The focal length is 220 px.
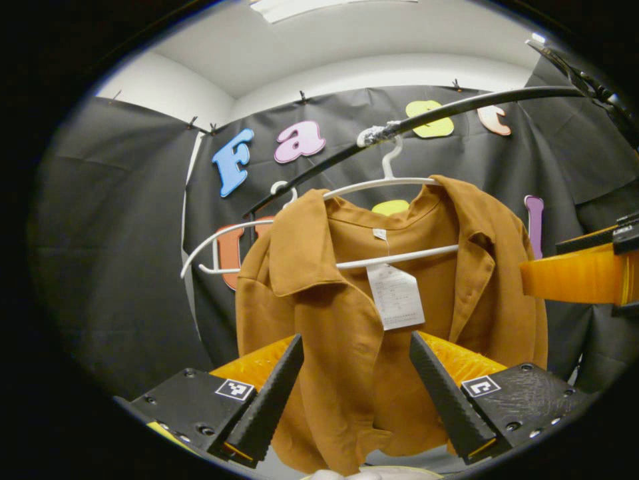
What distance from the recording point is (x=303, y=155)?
0.768 meters

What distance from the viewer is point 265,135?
837 millimetres

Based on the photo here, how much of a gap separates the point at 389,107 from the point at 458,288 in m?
0.858

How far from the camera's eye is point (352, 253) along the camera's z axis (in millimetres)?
223

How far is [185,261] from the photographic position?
0.797m

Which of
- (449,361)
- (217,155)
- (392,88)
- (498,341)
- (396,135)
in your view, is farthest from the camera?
(217,155)

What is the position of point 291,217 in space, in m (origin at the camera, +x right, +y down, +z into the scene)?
(-0.028, -0.025, 0.213)

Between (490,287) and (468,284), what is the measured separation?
3.2 cm

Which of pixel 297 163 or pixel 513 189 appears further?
pixel 297 163

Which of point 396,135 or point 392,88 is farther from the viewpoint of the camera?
point 392,88

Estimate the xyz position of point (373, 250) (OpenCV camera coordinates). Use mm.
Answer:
(56, 12, 219)

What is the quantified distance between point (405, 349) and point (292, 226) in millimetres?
192

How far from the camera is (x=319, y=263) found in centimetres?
18.1

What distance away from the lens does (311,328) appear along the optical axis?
0.183 meters

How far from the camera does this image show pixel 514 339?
133 mm

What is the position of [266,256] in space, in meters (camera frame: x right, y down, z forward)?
(-0.057, 0.019, 0.224)

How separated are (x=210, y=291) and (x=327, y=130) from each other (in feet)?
2.877

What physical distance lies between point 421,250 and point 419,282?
0.132 feet

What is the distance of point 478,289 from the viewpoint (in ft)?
0.517

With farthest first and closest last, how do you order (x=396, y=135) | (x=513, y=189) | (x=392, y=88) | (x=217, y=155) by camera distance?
(x=217, y=155) → (x=392, y=88) → (x=513, y=189) → (x=396, y=135)

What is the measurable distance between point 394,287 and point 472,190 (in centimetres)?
15.4

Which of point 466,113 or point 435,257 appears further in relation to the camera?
point 466,113

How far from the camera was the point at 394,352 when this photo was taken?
0.635ft
